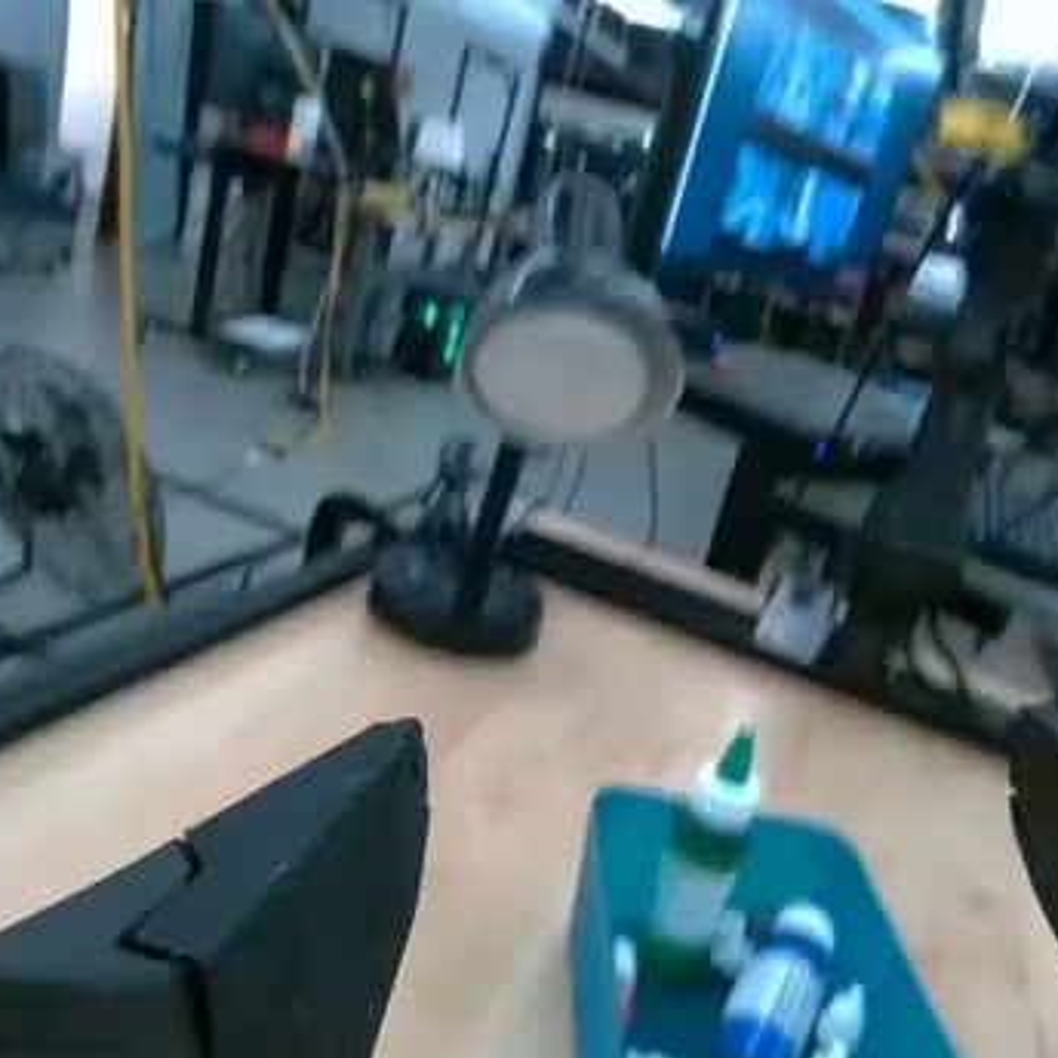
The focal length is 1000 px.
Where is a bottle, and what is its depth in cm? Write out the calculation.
Pixel: (773, 1004)
Opposite edges: (738, 981), (821, 1005)
Span in the image = sqrt((821 - 738)^2 + (1005 - 981)^2) = 86 px
True span: about 3.4 cm
Depth = focal length * true span / span in the image = 1000 * 3.4 / 86 = 39.5 cm
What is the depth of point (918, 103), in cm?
160.0
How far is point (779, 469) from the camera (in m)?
1.176
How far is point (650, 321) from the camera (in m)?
0.531
